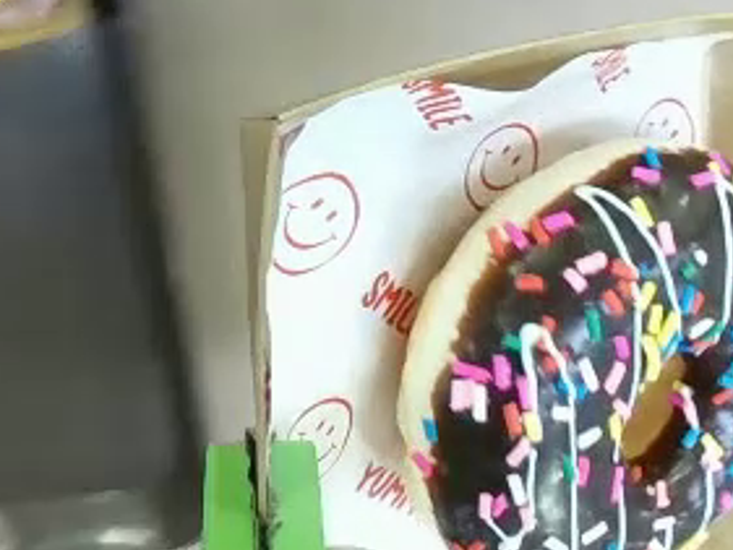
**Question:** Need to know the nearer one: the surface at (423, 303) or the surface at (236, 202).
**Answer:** The surface at (423, 303)

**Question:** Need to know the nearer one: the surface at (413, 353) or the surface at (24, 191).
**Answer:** The surface at (413, 353)

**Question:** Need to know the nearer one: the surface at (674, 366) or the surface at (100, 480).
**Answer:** The surface at (674, 366)

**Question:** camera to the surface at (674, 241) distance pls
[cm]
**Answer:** 15.9 cm

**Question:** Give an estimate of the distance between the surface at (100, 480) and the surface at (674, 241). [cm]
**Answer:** 31.2 cm

